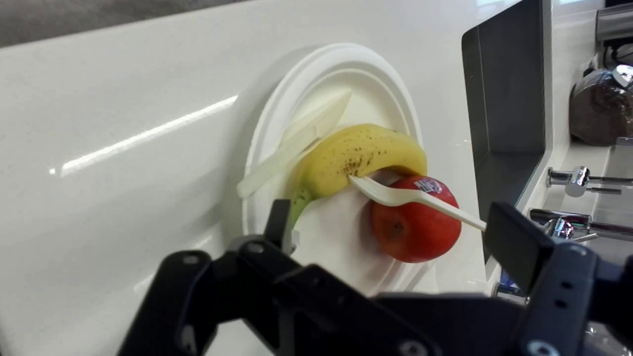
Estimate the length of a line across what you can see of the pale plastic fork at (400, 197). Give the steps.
Real size ≈ 10.1 cm
Edges: (352, 184), (474, 217)
Size in pixels = √((474 − 352)² + (217 − 184)²) = 126 px
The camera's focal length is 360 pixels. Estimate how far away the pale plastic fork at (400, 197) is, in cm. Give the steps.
Distance from the camera = focal length × real size / size in pixels = 360 × 10.1 / 126 = 28.9 cm
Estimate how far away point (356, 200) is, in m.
0.320
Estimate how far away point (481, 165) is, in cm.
102.5
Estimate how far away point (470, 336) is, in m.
0.082
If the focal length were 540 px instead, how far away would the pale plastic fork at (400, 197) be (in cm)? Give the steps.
Distance from the camera = focal length × real size / size in pixels = 540 × 10.1 / 126 = 43.3 cm
